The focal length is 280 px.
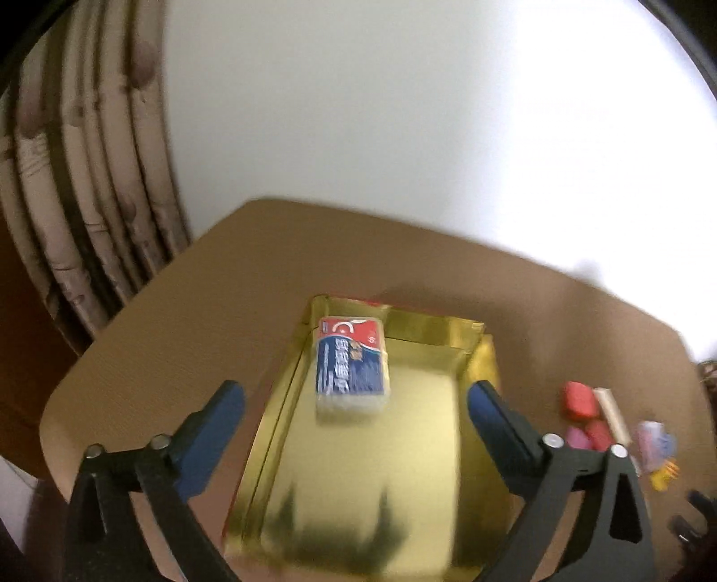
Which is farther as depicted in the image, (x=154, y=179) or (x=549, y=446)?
(x=154, y=179)

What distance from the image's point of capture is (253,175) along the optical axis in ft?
1.858

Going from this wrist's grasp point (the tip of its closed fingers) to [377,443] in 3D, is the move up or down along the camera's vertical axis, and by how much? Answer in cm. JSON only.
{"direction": "down", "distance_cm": 9.4}

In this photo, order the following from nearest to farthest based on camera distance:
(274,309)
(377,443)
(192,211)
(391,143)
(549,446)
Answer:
(549,446)
(377,443)
(274,309)
(391,143)
(192,211)

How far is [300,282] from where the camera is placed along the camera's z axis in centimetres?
35.6

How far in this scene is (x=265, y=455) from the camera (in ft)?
0.631

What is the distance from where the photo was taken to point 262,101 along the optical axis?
0.434m

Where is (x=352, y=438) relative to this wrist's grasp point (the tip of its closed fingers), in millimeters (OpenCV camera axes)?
(-5, 89, 93)

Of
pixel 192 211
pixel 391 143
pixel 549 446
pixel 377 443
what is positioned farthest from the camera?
pixel 192 211

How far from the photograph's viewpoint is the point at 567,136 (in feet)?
0.851

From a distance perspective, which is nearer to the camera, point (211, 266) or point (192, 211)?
point (211, 266)

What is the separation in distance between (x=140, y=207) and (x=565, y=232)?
0.968m

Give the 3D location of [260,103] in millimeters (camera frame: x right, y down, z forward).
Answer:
(-202, -405, 438)

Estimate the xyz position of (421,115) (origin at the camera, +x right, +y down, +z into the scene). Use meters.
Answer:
(0.109, -0.313, 0.385)

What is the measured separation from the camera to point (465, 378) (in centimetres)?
26.8

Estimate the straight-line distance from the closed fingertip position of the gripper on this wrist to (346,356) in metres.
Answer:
0.114

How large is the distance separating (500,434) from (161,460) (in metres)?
0.104

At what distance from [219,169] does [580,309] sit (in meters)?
0.839

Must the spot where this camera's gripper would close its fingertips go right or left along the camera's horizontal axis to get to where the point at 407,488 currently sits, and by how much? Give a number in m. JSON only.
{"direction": "right", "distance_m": 0.042}

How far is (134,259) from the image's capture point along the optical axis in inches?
23.27

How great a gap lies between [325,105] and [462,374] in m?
0.491

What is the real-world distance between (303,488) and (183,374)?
17.3 cm

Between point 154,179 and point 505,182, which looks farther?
point 154,179

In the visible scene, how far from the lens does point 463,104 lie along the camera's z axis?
33.3cm

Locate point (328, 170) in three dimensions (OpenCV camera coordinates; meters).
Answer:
(-0.060, -0.261, 0.512)

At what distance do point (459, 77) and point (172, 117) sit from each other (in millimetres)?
674

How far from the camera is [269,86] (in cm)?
40.7
